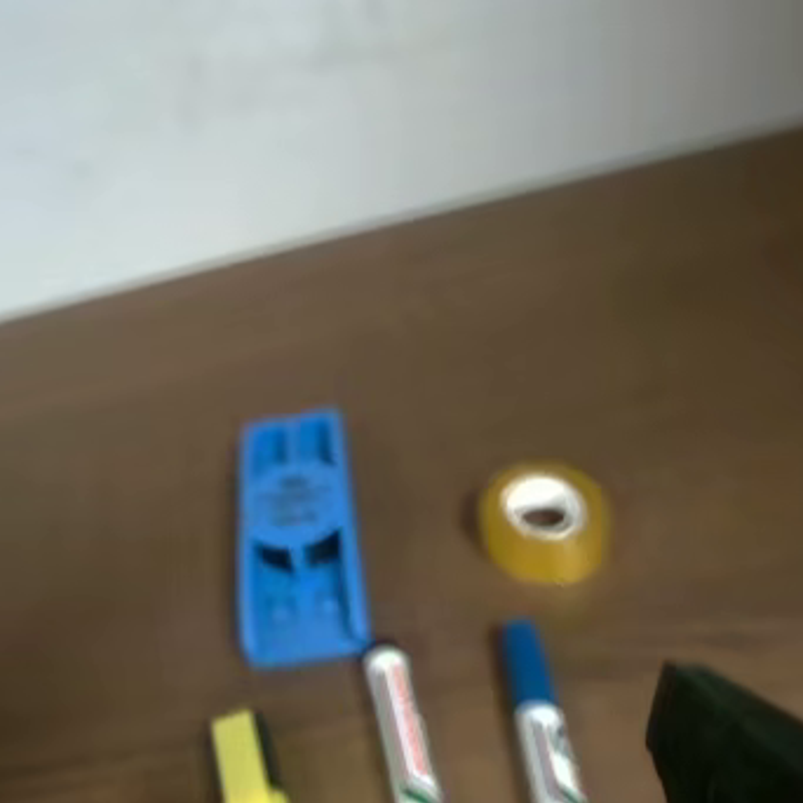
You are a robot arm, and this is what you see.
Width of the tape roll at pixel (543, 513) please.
approximately 0.055 meters
